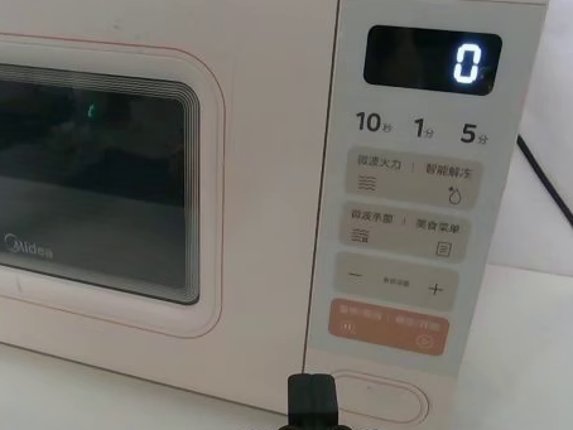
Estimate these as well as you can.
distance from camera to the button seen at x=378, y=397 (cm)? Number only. 26.8
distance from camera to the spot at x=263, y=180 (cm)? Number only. 24.3
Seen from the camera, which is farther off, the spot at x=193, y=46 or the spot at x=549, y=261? spot at x=549, y=261
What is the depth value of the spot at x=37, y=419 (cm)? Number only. 29.8
